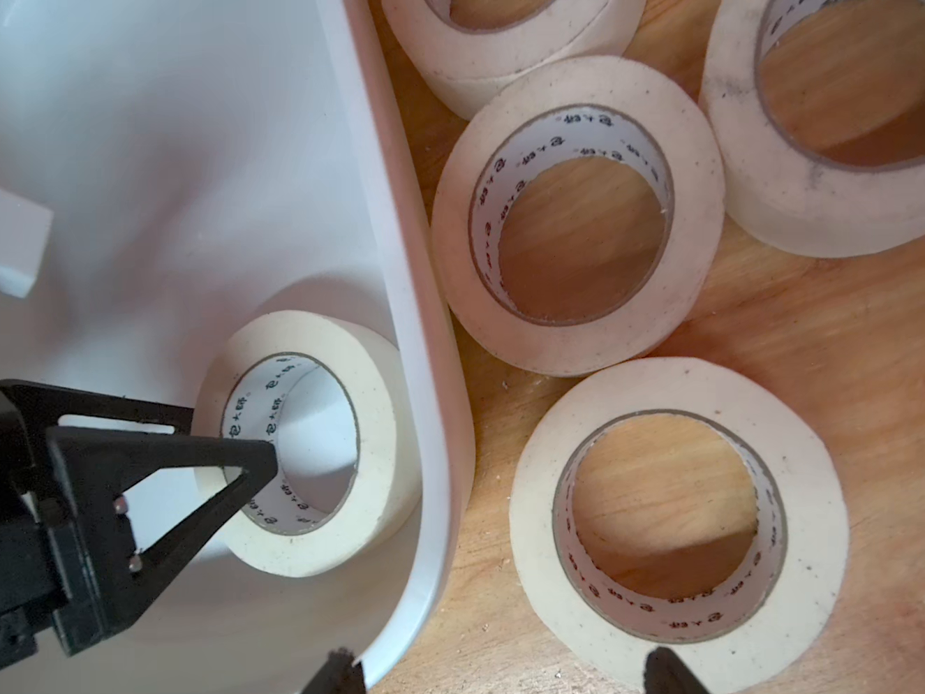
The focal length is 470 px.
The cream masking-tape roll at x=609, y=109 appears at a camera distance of 18 cm.
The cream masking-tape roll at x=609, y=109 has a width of 11 cm.
